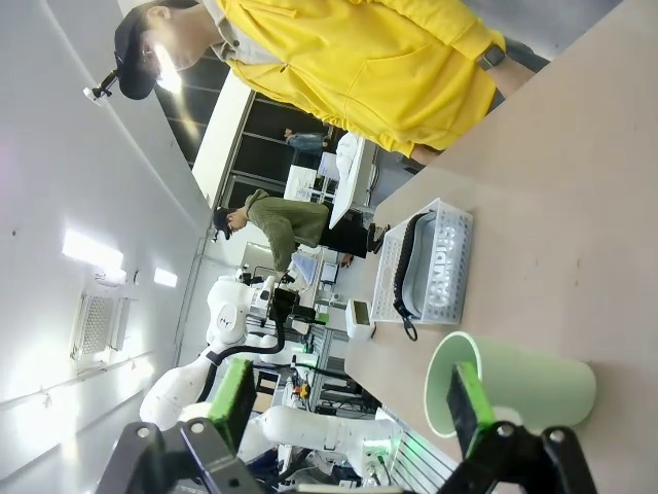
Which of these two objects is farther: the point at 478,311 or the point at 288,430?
the point at 288,430

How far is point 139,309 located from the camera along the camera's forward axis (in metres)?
3.638

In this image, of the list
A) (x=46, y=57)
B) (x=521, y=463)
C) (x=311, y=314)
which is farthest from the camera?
(x=46, y=57)

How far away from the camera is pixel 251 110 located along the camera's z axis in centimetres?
596.1

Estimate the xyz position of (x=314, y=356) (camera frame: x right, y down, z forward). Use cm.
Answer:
(-10.2, 66.7, 239.5)

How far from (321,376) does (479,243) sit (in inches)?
75.21

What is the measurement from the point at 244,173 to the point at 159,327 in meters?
2.888

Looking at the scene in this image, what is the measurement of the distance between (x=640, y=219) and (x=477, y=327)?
30.3 cm

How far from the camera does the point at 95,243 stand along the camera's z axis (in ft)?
8.088

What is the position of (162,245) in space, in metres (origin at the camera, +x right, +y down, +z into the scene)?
(-1.953, -0.118, 4.066)

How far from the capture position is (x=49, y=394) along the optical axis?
1.920 m

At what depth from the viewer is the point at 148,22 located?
580 millimetres

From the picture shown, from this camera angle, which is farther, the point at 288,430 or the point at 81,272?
the point at 81,272

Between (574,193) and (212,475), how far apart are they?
17.76 inches

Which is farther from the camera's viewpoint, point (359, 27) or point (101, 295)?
point (101, 295)

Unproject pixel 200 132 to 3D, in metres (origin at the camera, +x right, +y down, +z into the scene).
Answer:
(-2.088, -2.001, 5.574)

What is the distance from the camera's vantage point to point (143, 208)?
129.54 inches

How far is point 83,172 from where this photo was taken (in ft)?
6.990

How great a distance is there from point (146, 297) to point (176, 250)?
930mm

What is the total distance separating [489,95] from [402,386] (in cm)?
64.9

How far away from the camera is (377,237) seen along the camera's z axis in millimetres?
1216

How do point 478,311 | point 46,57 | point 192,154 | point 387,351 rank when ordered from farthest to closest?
point 192,154
point 46,57
point 387,351
point 478,311

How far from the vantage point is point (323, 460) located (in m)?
2.511
